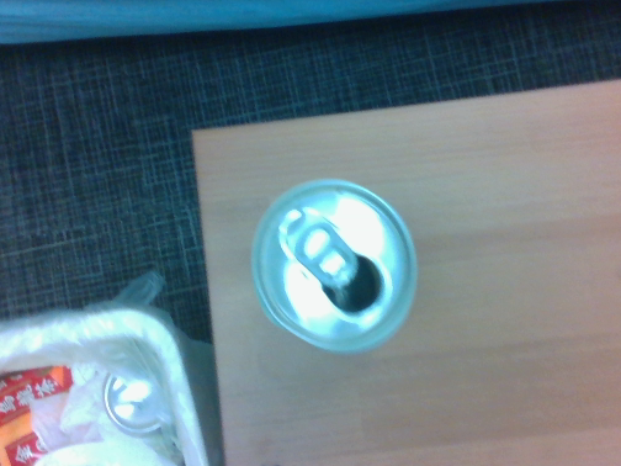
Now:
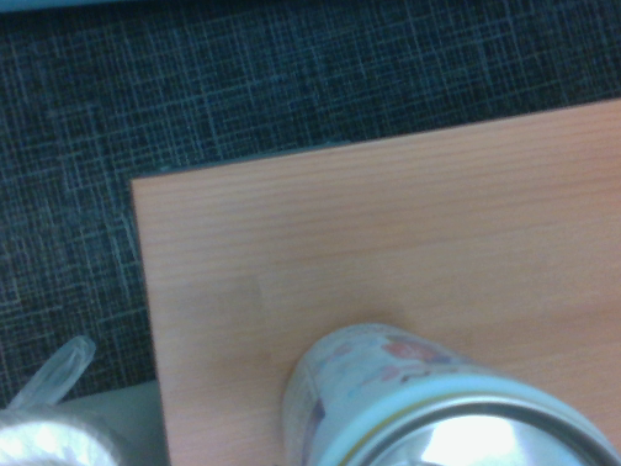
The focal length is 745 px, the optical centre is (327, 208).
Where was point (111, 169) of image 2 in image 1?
[180, 169]
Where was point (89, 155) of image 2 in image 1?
[163, 157]
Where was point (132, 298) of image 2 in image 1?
[191, 278]
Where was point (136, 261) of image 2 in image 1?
[196, 247]
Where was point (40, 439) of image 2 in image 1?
[126, 321]
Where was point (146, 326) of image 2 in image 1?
[199, 298]
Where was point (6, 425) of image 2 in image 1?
[104, 310]
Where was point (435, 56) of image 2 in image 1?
[450, 88]
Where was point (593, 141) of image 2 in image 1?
[490, 124]
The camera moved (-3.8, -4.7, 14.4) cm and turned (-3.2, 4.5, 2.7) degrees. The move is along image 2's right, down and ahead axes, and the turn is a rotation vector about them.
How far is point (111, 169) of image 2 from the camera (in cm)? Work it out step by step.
Match in image 1: (180, 169)
Lens distortion: small
Without the rotation = (180, 169) rotated by (3.2, -4.5, -2.7) degrees = (115, 135)
Parallax in y = 135 - 169 = -34 px
Pixels from centre = 135 - 208 = -73 px
Depth = (focal length * move down - pixels from centre * move ahead) / parallax = (745 * (-4.7) - (-73) * 14.4) / (-34) = (-3501.5 - (-1051.2)) / (-34) = -2450.3 / (-34) = 72.1 cm
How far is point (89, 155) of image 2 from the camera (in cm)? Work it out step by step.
Match in image 1: (163, 157)
Lens distortion: small
Without the rotation = (163, 157) rotated by (3.2, -4.5, -2.7) degrees = (96, 123)
Parallax in y = 123 - 155 = -32 px
Pixels from centre = 123 - 208 = -85 px
Depth = (focal length * move down - pixels from centre * move ahead) / parallax = (745 * (-4.7) - (-85) * 14.4) / (-32) = (-3501.5 - (-1224)) / (-32) = -2277.5 / (-32) = 71.2 cm
